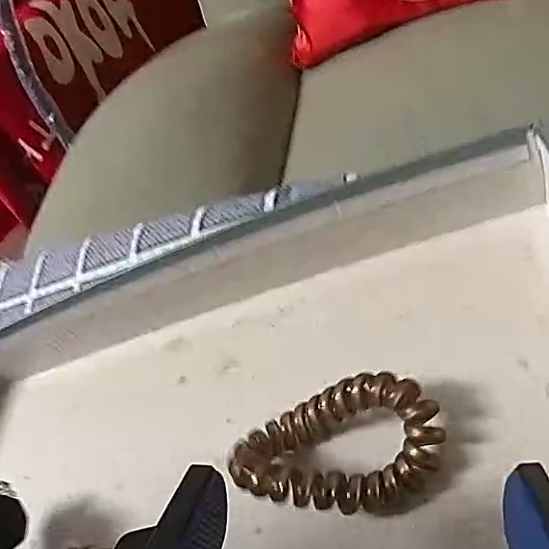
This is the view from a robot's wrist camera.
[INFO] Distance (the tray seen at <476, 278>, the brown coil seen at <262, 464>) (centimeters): 9
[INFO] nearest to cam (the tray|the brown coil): brown coil
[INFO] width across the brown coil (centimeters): 4
